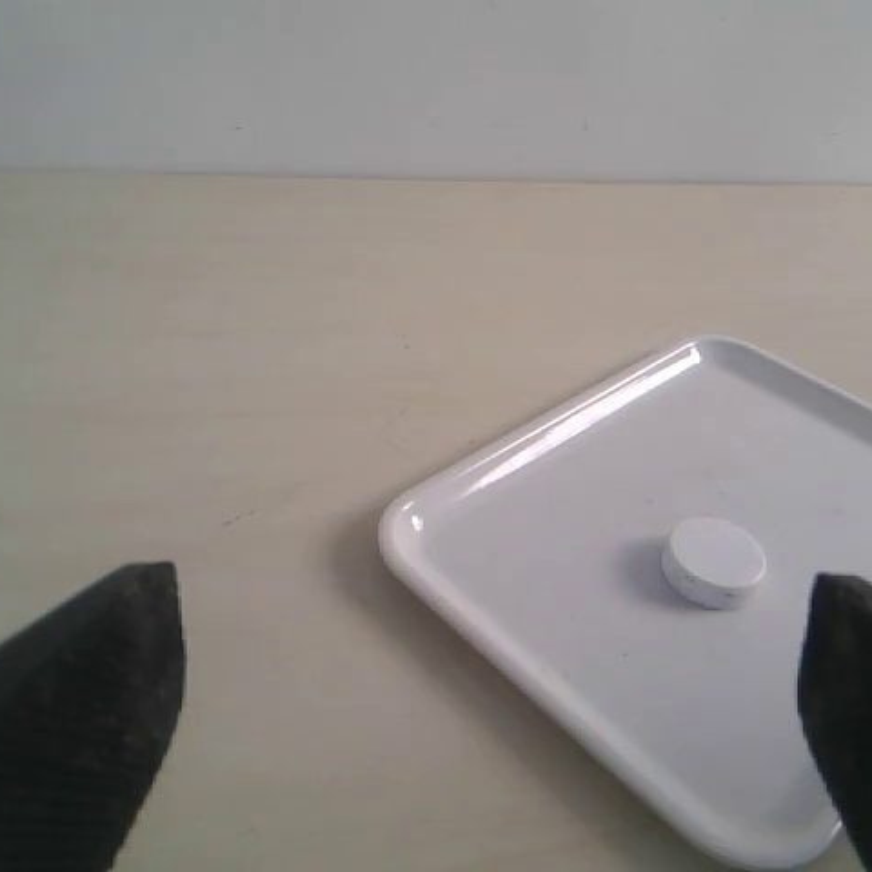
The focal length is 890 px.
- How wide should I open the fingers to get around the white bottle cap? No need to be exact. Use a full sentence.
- Measured across, the white bottle cap comes to 0.04 meters.
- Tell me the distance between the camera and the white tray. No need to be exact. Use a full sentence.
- The camera depth at the white tray is 0.38 meters.
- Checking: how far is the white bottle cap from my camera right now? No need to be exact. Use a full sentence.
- From where the picture was taken, the white bottle cap is about 0.36 meters away.
